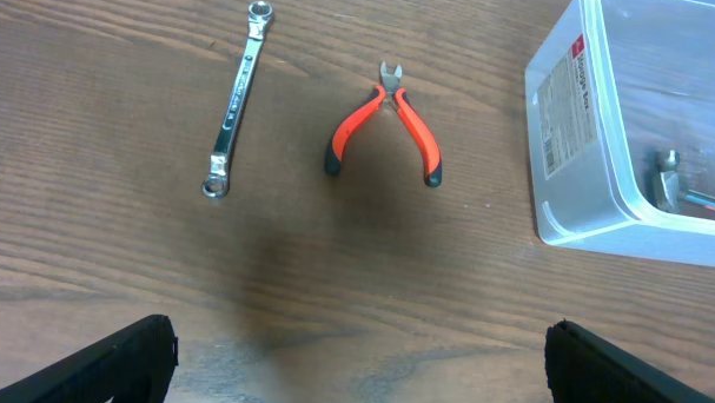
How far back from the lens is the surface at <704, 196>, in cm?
around 30.7 cm
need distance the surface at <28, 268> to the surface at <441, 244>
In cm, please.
around 25.6 cm
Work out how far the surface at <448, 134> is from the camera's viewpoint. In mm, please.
around 300 mm
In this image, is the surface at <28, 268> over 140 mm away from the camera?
yes
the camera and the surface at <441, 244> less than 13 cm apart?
no
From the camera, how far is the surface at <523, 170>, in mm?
around 299 mm
